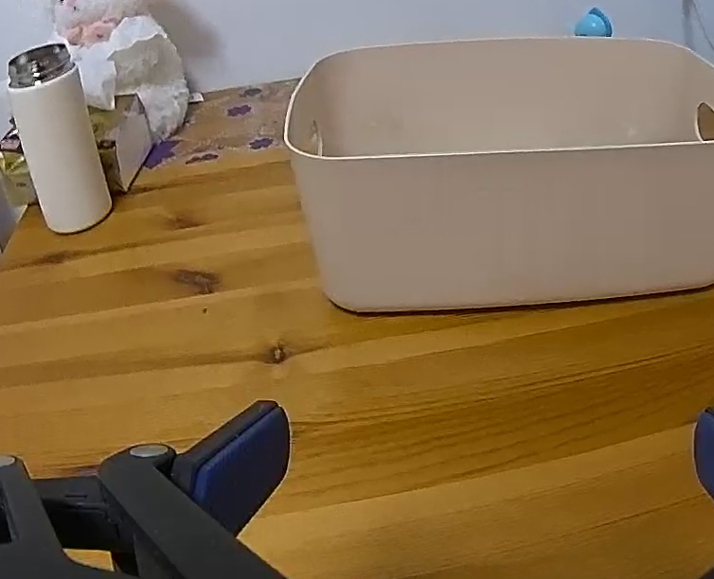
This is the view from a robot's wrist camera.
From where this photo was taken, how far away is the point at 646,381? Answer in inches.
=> 14.9 in
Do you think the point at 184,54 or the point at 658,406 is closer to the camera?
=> the point at 658,406
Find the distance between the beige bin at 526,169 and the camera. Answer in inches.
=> 14.4 in
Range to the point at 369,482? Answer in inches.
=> 13.7 in
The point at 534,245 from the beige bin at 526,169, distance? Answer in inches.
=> 2.1 in
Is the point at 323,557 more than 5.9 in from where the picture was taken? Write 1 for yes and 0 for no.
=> 1
